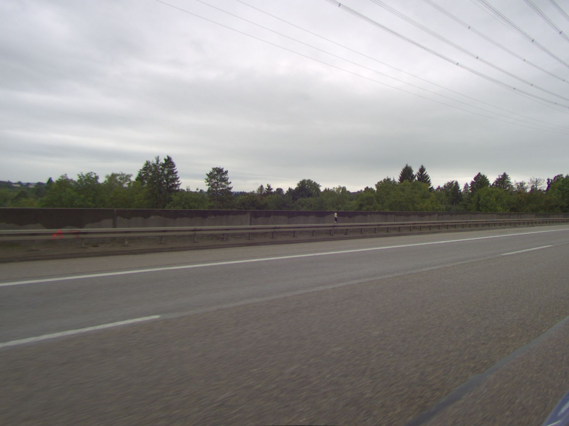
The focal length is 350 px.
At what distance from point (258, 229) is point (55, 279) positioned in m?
9.51

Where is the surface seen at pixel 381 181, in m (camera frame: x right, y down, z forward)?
(19.58, -6.13, 69.99)

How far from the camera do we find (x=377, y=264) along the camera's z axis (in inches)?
384

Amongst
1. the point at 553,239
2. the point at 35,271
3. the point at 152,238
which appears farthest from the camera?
the point at 553,239

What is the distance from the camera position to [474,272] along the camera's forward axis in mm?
8376

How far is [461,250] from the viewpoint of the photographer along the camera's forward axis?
43.8 ft

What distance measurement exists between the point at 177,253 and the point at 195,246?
1.81 meters

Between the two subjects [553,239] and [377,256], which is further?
[553,239]

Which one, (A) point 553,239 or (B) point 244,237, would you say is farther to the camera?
(A) point 553,239

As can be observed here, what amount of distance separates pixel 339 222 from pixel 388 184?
2169 inches

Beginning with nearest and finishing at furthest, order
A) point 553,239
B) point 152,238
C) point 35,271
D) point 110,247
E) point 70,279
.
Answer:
point 70,279
point 35,271
point 110,247
point 152,238
point 553,239

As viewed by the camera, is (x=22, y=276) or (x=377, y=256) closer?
(x=22, y=276)

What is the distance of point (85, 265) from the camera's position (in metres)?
9.34

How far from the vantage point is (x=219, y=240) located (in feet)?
50.4

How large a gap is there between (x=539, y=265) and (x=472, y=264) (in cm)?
179

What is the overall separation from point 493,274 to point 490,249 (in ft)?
20.8

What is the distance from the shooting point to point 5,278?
767cm

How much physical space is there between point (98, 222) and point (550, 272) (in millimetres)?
14354

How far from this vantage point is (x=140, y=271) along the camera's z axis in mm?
8377

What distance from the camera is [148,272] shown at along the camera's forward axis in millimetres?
8405

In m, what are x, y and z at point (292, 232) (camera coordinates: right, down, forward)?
(0.44, 1.01, 18.97)

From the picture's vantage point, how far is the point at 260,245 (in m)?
14.8

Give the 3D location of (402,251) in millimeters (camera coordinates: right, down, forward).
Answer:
(4280, 1353, 12657)
